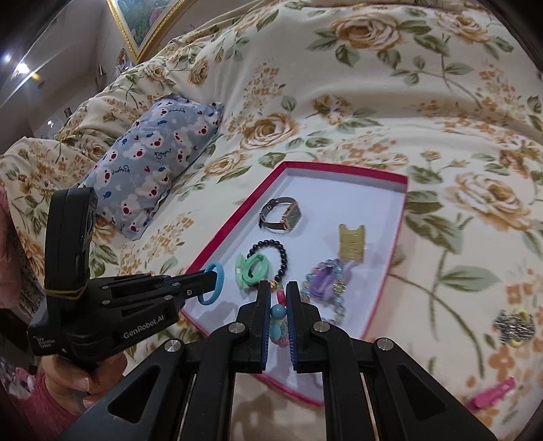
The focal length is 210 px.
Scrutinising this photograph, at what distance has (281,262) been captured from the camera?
0.245 metres

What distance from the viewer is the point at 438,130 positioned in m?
0.292

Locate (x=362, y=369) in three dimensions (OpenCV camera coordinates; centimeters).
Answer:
(3.3, 5.2, 6.1)

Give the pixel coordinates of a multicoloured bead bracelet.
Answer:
(278, 310)

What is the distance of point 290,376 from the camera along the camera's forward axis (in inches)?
6.14

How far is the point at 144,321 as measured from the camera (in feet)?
0.335

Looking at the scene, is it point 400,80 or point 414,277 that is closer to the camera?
point 414,277

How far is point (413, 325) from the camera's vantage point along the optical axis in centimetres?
14.4

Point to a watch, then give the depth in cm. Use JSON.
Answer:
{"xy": [283, 216], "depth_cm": 26.7}

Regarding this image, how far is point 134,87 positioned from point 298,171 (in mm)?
837

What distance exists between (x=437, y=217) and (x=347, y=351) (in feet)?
0.780

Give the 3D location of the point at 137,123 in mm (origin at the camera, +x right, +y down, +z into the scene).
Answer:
(-484, -381, 539)

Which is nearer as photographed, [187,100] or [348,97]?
[348,97]

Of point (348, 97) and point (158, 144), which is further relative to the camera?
point (158, 144)

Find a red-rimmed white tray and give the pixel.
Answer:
(403, 189)

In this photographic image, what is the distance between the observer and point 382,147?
0.336 meters

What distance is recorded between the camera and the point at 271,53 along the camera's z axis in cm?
41.3

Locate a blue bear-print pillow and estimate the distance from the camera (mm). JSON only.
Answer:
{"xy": [152, 159], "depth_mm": 523}

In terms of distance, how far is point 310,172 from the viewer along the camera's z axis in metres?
0.337

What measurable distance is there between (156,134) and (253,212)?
0.486 m

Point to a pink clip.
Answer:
(491,397)

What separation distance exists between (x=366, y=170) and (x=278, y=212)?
14.6 centimetres
